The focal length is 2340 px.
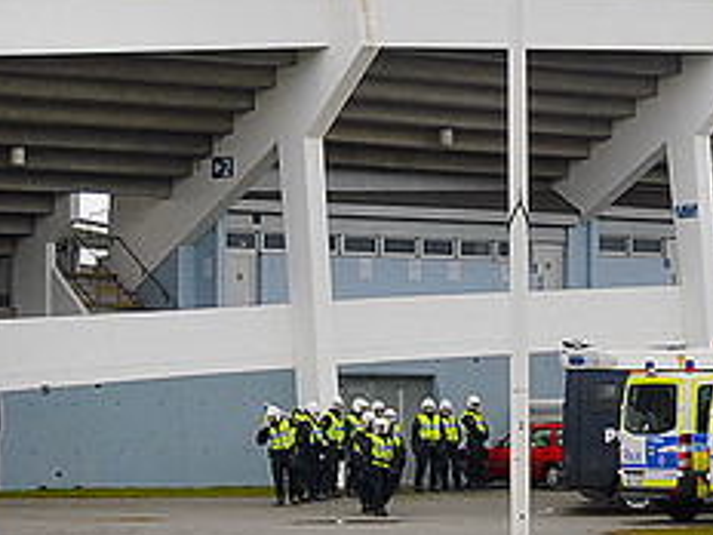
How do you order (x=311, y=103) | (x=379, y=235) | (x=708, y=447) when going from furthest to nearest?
(x=379, y=235)
(x=311, y=103)
(x=708, y=447)

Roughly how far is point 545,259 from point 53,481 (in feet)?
48.1

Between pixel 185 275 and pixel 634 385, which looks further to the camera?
pixel 185 275

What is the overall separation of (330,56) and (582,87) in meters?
6.42

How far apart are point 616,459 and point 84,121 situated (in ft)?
42.5

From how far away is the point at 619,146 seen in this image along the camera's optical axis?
164 ft

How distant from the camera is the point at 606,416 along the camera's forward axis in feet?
127

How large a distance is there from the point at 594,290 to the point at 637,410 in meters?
13.3

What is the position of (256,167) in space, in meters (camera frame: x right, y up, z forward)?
(-1.99, 1.99, 46.59)

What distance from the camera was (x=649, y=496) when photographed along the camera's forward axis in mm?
35750

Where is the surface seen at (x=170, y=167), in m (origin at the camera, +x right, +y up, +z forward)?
(-3.81, 2.05, 47.90)

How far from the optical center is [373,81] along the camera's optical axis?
151 ft

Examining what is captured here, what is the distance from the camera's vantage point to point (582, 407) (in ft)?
129

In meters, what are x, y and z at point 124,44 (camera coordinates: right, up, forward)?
(-4.11, 3.95, 41.36)

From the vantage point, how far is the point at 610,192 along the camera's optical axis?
50846 mm

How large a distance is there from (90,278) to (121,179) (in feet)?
13.8

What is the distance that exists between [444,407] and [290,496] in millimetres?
5685

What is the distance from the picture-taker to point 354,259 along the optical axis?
2066 inches

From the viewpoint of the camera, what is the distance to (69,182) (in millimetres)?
47339

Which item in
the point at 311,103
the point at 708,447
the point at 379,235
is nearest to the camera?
the point at 708,447

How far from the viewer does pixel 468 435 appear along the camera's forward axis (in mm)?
47745

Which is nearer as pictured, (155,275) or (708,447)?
(708,447)

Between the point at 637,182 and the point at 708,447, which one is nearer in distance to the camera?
the point at 708,447
